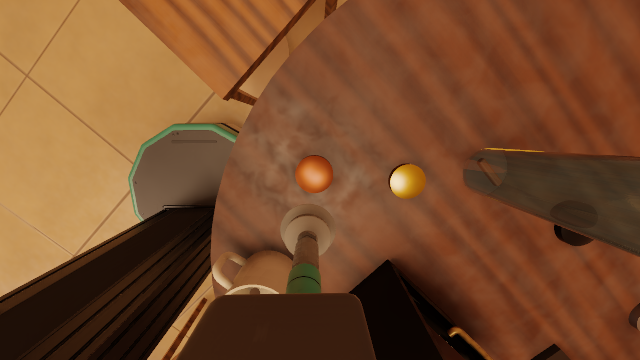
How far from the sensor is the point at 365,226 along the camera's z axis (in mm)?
365

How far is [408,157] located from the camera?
0.343 m

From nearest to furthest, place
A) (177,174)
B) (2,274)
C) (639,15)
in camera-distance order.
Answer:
(639,15) < (177,174) < (2,274)

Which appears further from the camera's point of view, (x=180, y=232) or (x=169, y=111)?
(x=169, y=111)

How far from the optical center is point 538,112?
13.03 inches

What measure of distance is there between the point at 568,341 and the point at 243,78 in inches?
33.91

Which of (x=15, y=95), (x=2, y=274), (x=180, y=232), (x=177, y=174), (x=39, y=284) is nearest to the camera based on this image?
(x=39, y=284)

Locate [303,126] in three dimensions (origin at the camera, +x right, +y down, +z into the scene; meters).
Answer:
(-0.024, -0.078, 0.334)

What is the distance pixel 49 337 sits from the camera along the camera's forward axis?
0.339 meters

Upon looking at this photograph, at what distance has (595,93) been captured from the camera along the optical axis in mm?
327

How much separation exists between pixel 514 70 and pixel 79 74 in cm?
152.9

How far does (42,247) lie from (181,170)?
1045mm

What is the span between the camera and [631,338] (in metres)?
0.423

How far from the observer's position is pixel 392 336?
0.268 m

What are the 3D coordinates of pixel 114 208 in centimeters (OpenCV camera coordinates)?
(-102.6, 14.2, 114.8)

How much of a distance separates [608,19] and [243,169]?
1.783 ft

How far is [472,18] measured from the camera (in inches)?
12.07

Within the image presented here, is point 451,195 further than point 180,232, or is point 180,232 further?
point 180,232

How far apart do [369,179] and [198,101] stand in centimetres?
100.1

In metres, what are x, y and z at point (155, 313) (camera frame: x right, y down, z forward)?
(-0.314, 0.255, 0.439)

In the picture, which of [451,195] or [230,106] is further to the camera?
[230,106]

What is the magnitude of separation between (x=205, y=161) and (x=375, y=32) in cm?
75.2

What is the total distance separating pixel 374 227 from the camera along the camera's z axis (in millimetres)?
366
